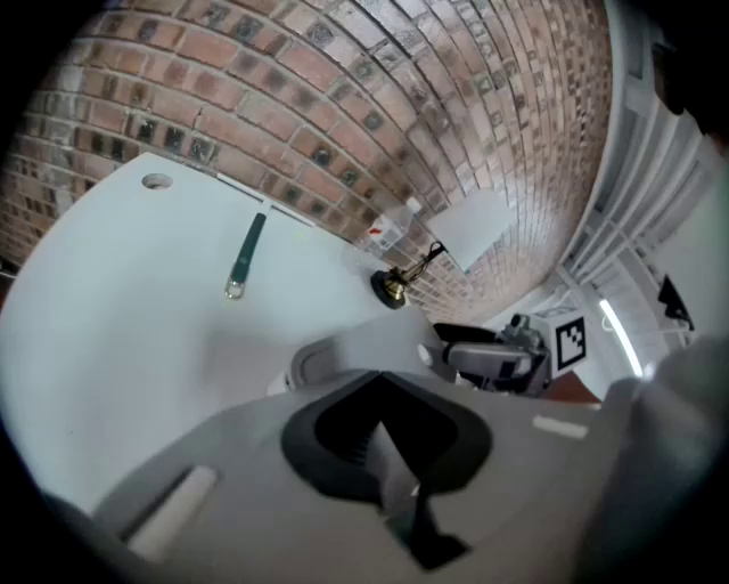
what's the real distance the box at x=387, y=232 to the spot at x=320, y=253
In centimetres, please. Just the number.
16

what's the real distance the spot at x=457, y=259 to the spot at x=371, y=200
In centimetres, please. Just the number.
27

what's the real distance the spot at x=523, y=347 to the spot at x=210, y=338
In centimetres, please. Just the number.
35

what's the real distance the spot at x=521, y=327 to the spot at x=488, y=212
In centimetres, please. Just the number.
27

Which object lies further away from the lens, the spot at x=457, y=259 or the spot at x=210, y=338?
spot at x=457, y=259

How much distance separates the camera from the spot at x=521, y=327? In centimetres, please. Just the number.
18

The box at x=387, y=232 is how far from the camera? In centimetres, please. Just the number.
35

